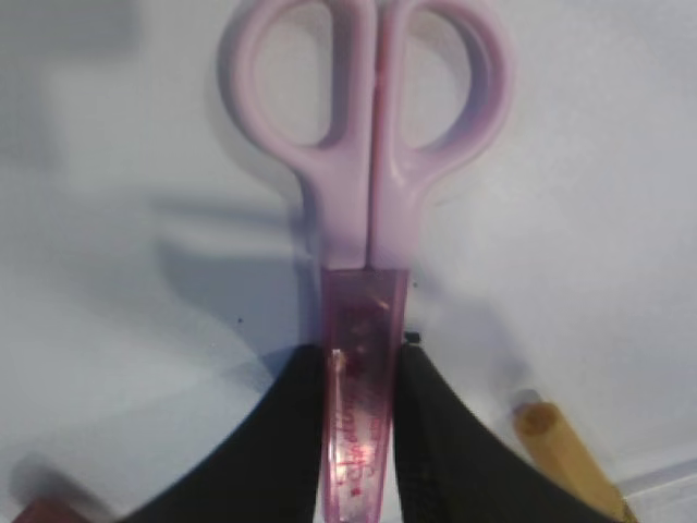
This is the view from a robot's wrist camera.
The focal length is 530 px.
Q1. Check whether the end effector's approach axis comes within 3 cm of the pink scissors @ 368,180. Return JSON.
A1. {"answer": false}

